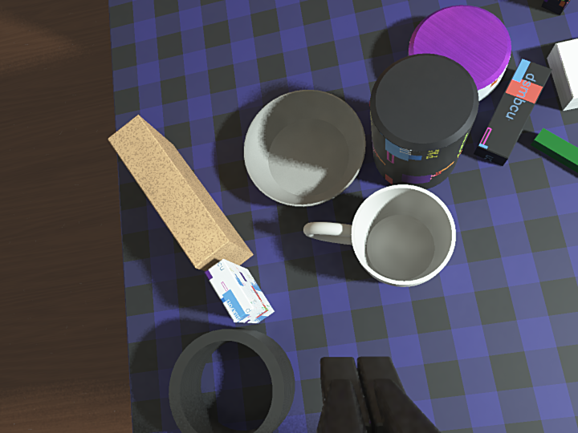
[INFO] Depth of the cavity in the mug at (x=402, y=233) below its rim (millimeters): 63
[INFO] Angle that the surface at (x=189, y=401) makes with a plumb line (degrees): 0
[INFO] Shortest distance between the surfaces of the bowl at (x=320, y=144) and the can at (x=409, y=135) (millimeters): 6
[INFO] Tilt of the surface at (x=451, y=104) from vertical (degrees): 90
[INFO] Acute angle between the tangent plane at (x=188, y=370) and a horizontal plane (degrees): 89
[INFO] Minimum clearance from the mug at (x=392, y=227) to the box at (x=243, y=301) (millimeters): 62
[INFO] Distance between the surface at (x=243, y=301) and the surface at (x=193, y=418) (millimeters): 110
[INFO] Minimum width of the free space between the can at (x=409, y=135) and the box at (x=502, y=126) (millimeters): 13
